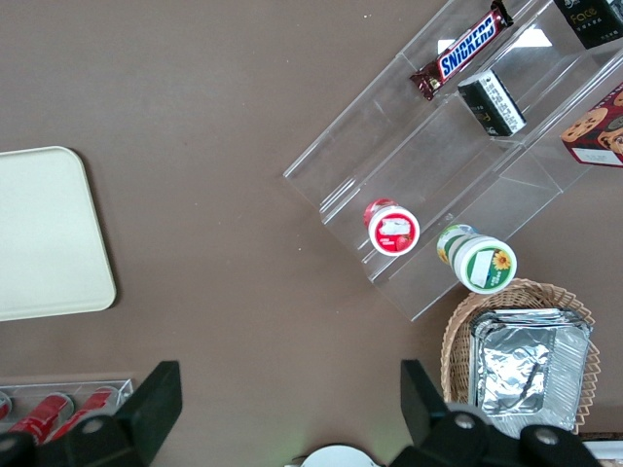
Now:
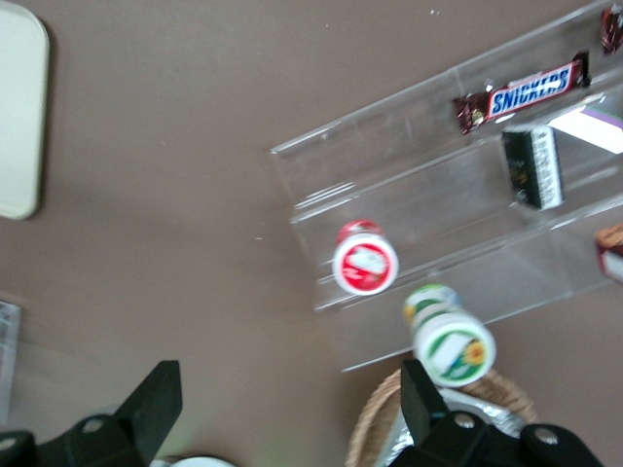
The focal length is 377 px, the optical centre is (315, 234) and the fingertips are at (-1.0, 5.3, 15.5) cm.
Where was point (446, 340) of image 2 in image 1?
[475, 260]
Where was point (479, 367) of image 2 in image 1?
[509, 270]
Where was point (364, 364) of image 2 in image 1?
[427, 307]
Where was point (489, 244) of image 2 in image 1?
[482, 178]
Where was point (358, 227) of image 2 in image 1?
[376, 206]
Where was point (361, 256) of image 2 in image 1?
[388, 225]
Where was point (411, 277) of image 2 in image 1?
[433, 227]
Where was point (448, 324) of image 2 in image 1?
[472, 247]
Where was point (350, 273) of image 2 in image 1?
[386, 242]
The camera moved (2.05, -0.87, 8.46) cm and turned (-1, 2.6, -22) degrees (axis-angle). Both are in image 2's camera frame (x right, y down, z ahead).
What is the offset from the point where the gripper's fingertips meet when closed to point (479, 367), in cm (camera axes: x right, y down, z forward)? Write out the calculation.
Same point in image 1: (509, 270)
Lens distortion: small
Without the rotation = (509, 270) rotated by (1, -2.6, 22) degrees = (462, 328)
Shift in y = 328 - 367 = -39 px
Pixels from centre = 328 - 234 = 94 px
Depth = (focal length * move down - pixels from centre * move ahead) / shift = (377 * (-0.87) - 94 * 8.46) / (-39) = (-327.99 - 795.24) / (-39) = -1123.23 / (-39) = 28.8 cm
Right of the camera ~ 12.6 cm
Down from the camera ~ 10.3 cm
From the fingertips = (right, down, depth) - fingertips = (12.6, 10.3, 28.8) - (-1.0, 5.3, 15.5) = (13.6, 5.0, 13.3) cm
Would the fingertips close on that exact spot? no
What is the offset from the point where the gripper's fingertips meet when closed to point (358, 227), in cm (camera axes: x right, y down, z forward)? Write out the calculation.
Same point in image 1: (376, 206)
Lens distortion: small
Without the rotation = (376, 206) rotated by (1, -2.6, 22) degrees = (366, 221)
Shift in x = 366 - 358 = 8 px, too small to triangulate
Depth by eye ~ 38.6 cm
Right of the camera = (x - centre x) * depth / focal length = (358 - 315) * 38.6 / 377 = 4.4 cm
Down from the camera = (y - centre y) * depth / focal length = (227 - 234) * 38.6 / 377 = -0.7 cm
From the fingertips = (right, down, depth) - fingertips = (4.4, -0.7, 38.6) - (-1.0, 5.3, 15.5) = (5.4, -6.0, 23.1) cm
Would the fingertips close on that exact spot? no
